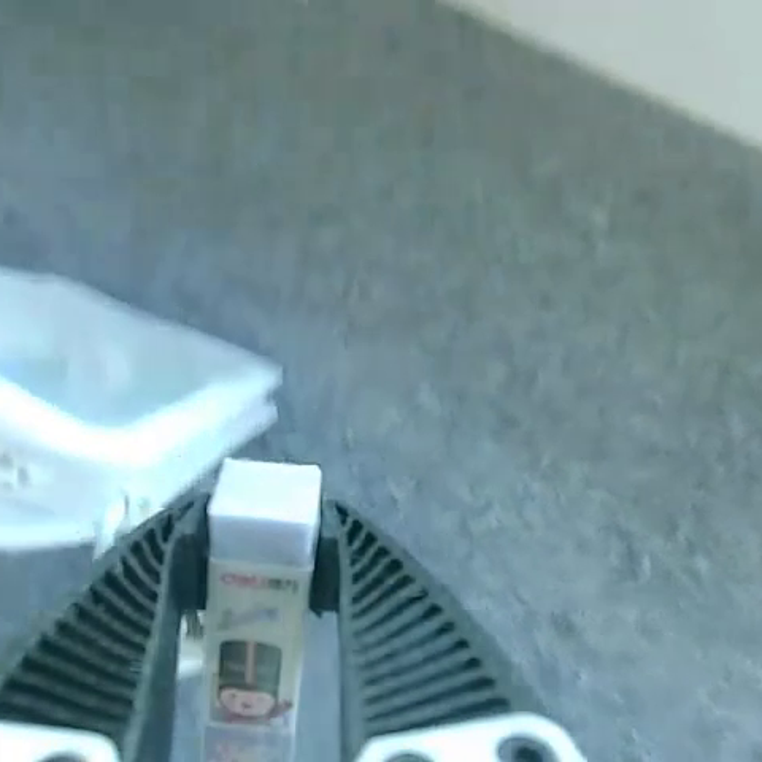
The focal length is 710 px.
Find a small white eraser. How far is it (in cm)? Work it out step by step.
Pixel: (259, 592)
Opposite edges: (206, 610), (306, 615)
Size in pixels = sqrt((306 - 206)**2 + (615 - 610)**2) = 100 px
Physical size ~ 1.7 cm
Depth = focal length * physical size / size in pixels = 710 * 1.7 / 100 = 12.1 cm
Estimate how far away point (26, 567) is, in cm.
30.0
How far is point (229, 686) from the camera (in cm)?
12.9
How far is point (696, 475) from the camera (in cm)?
31.5
